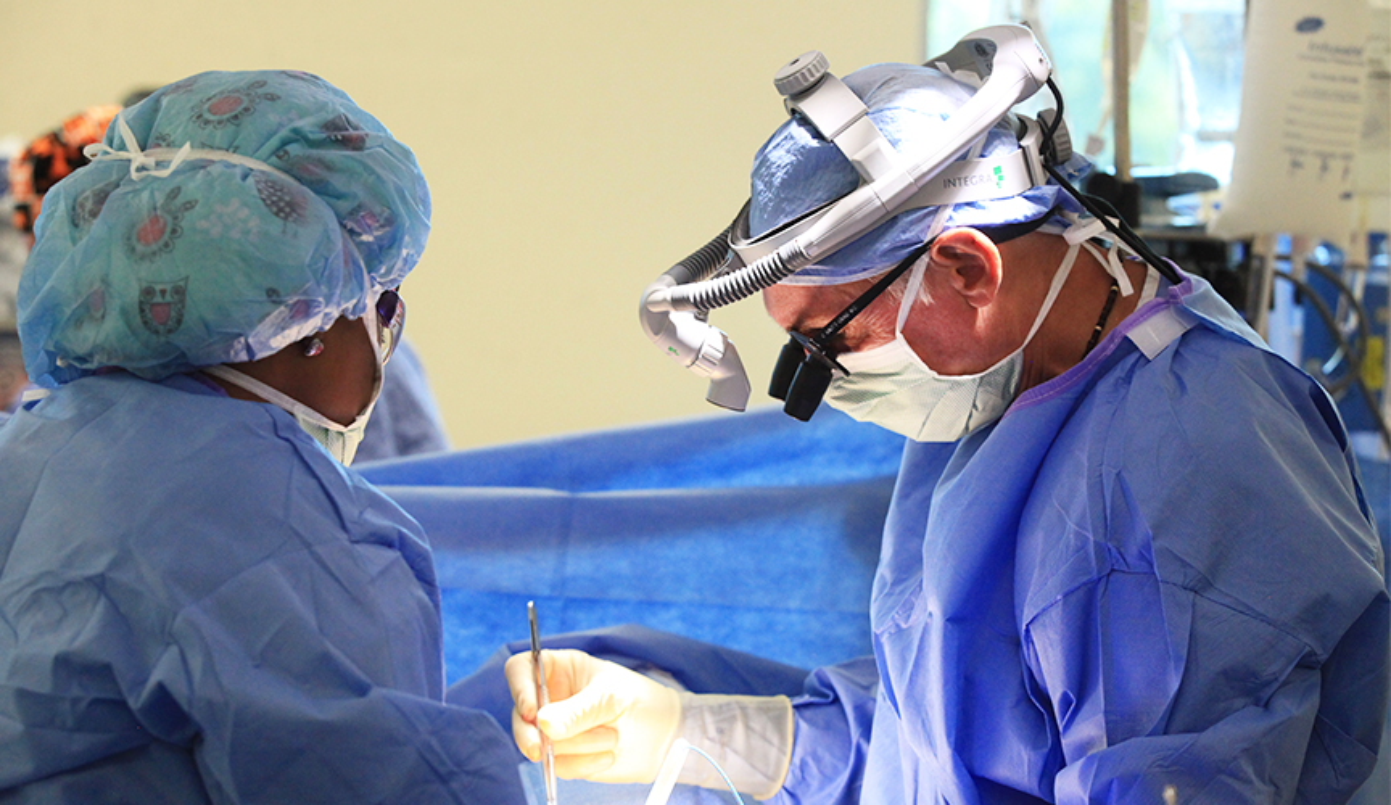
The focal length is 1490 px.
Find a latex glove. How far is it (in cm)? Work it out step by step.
Position in the image: (644, 725)
Edges: (512, 699), (789, 754)
Size in pixels = √((789 - 512)² + (754 - 699)²) = 282 px
Physical size ≈ 23.6 cm
Depth = focal length · physical size / size in pixels = 1490 · 23.6 / 282 = 124.7 cm
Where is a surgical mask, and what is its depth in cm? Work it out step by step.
Position in the image: (923, 388)
Edges: (836, 408), (1071, 269)
Size in pixels = √((1071 - 836)² + (408 - 269)²) = 273 px
Physical size ≈ 20.2 cm
Depth = focal length · physical size / size in pixels = 1490 · 20.2 / 273 = 110.2 cm
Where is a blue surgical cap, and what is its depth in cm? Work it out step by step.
Position in the image: (218, 229)
Edges: (18, 316), (408, 148)
Size in pixels = √((408 - 18)² + (316 - 148)²) = 425 px
Physical size ≈ 26.0 cm
Depth = focal length · physical size / size in pixels = 1490 · 26.0 / 425 = 91.2 cm
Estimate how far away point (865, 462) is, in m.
1.583
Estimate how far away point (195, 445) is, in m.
0.882
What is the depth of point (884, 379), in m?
1.097
